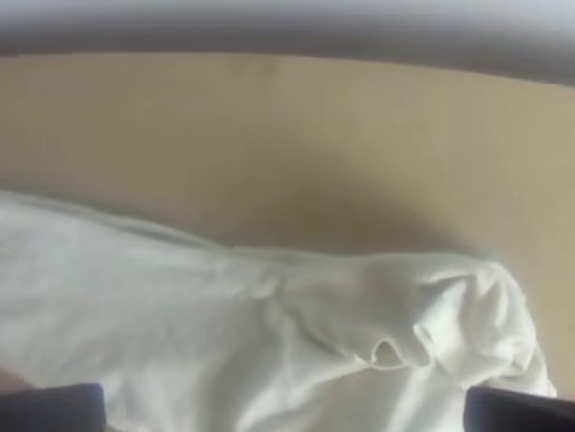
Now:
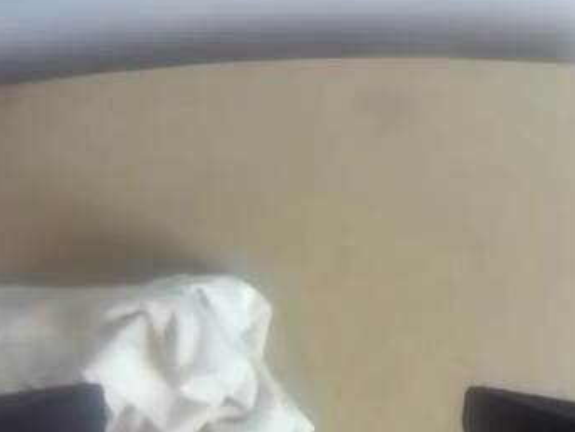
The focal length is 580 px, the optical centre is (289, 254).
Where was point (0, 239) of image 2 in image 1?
[277, 207]
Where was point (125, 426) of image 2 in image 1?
[440, 399]
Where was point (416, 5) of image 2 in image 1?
out of view
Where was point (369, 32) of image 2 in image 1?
out of view
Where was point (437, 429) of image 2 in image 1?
out of view
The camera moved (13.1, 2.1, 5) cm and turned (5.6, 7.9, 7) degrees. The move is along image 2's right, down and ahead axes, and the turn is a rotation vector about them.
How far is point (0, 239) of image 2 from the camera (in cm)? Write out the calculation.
Same point in image 1: (277, 207)
Lens distortion: too large to triangulate
Depth ≈ 36.1 cm
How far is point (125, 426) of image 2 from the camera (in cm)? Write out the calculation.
Same point in image 1: (440, 399)
Lens distortion: too large to triangulate
Depth ≈ 25.8 cm
